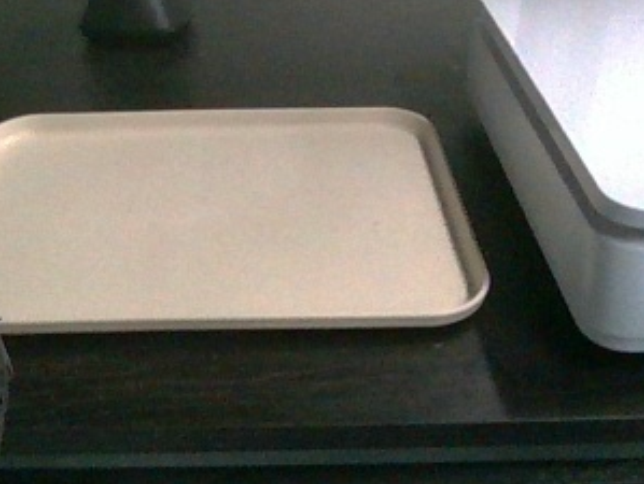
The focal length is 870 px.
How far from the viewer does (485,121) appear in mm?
557

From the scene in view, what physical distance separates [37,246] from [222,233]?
10.5cm

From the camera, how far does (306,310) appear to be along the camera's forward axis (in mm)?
438

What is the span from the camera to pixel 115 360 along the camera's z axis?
41.3 centimetres

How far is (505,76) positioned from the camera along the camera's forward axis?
1.658ft

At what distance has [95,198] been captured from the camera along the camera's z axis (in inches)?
20.66

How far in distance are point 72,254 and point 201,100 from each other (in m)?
0.20

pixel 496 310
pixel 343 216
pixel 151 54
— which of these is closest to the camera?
pixel 496 310

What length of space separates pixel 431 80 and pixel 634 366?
0.32 m

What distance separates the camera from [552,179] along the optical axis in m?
0.43

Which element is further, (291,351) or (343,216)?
(343,216)

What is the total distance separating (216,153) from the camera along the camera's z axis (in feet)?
1.87

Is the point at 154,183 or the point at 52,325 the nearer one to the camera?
the point at 52,325

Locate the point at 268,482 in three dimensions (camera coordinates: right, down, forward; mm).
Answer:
(-24, 106, 394)

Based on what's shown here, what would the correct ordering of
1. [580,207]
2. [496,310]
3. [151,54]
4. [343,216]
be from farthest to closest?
1. [151,54]
2. [343,216]
3. [496,310]
4. [580,207]

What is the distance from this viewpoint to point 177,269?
46.6cm

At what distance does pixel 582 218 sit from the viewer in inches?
15.27

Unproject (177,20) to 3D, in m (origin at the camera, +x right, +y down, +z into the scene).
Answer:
(-0.125, -0.193, 0.734)

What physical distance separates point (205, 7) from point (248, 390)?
496 millimetres

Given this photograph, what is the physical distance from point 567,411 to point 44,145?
0.38 metres

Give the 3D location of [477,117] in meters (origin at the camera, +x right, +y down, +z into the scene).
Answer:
(0.109, -0.089, 0.611)

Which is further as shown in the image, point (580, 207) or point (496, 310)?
point (496, 310)

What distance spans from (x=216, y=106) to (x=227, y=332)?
24.8 centimetres
